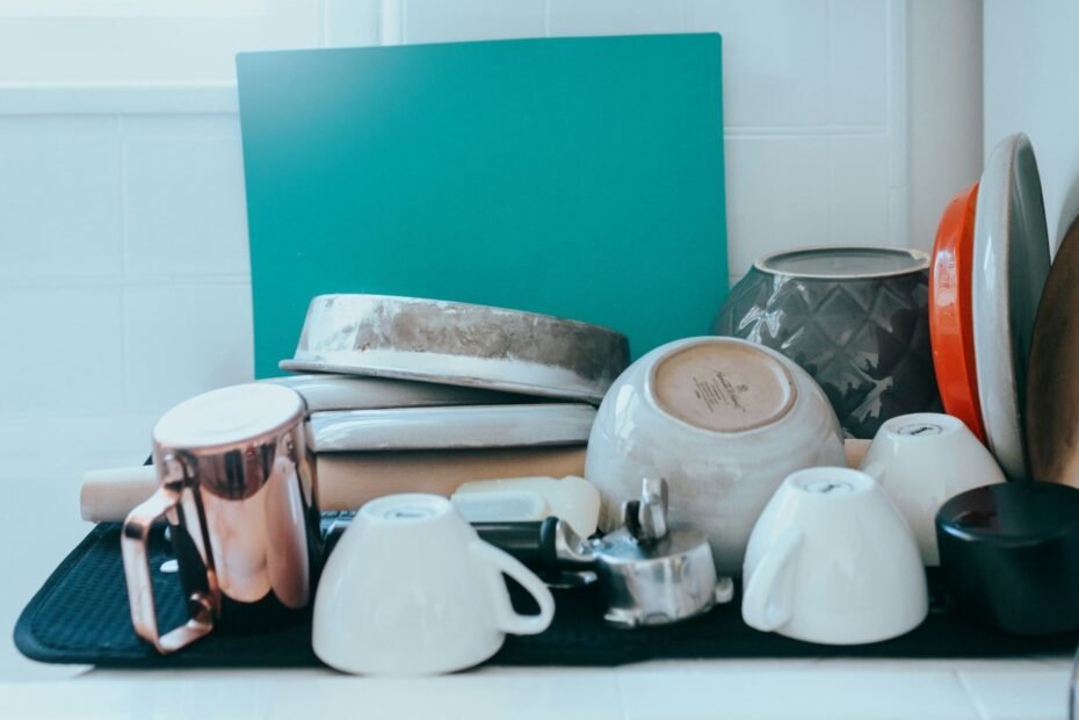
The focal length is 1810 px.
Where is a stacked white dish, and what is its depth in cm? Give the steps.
Location: (446, 393)
Edge pixels: (275, 382), (606, 389)
Span in the image = √((606 - 275)² + (389 - 382)²) = 331 px
Real span ≈ 21.0 cm
Distance = focal length × real span / span in the image = 1810 × 21.0 / 331 = 114.8 cm
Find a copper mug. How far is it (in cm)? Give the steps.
Location: (230, 513)
Edge pixels: (204, 634), (255, 383)
Span in the image = √((255 - 204)² + (634 - 383)²) = 256 px
Real span ≈ 13.6 cm
Distance = focal length × real span / span in the image = 1810 × 13.6 / 256 = 96.2 cm
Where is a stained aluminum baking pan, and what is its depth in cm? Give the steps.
Location: (458, 347)
Edge pixels: (305, 330), (625, 361)
Span in the image = √((625 - 305)² + (361 - 330)²) = 321 px
Real span ≈ 20.4 cm
Distance = focal length × real span / span in the image = 1810 × 20.4 / 321 = 115.0 cm
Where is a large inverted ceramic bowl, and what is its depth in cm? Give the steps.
Location: (710, 434)
Edge pixels: (587, 455), (833, 416)
Span in the image = √((833 - 587)² + (455 - 416)²) = 249 px
Real span ≈ 14.4 cm
Distance = focal length × real span / span in the image = 1810 × 14.4 / 249 = 104.7 cm
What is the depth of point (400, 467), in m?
1.15
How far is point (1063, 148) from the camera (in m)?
1.18
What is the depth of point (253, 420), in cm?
96.2
